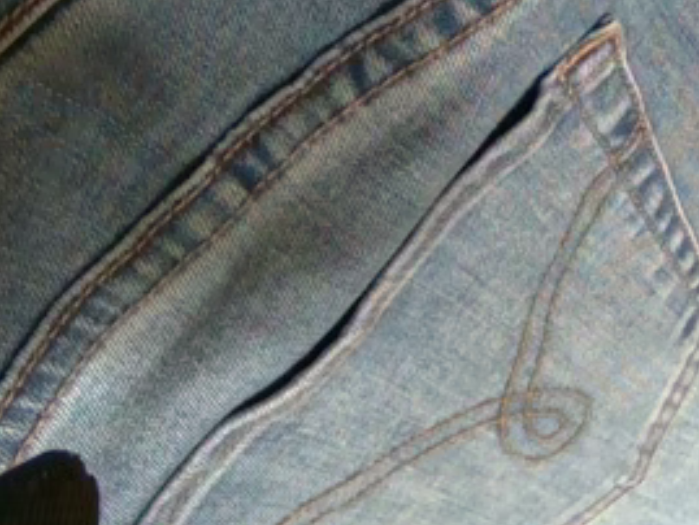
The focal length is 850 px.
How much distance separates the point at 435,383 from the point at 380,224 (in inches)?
1.81

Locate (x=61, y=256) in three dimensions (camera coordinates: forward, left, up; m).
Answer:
(0.160, 0.050, 0.002)

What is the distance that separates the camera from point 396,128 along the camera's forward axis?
167 millimetres

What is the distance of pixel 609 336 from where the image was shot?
21.7cm

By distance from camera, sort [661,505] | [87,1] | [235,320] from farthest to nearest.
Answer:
1. [661,505]
2. [235,320]
3. [87,1]

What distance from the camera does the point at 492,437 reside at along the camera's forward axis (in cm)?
21.6

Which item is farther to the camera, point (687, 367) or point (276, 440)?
point (687, 367)

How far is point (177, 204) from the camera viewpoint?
160mm

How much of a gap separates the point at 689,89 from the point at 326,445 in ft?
0.39

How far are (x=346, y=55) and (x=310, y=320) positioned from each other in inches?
2.17

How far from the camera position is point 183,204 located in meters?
0.16

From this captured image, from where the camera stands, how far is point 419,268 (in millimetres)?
183

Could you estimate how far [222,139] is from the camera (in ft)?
0.52

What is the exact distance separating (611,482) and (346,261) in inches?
4.89

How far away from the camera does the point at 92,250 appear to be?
0.527ft

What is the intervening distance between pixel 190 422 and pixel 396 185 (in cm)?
6.3

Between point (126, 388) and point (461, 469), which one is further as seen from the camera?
point (461, 469)

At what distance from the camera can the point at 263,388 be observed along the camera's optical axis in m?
0.18

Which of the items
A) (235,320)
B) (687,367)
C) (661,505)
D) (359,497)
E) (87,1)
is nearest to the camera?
(87,1)

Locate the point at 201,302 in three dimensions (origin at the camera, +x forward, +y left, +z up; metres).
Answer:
(0.170, 0.027, -0.007)

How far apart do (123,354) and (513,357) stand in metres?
0.09

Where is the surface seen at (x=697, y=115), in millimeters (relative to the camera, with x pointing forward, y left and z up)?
(194, -85, 36)

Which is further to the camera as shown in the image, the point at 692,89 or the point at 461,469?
the point at 461,469
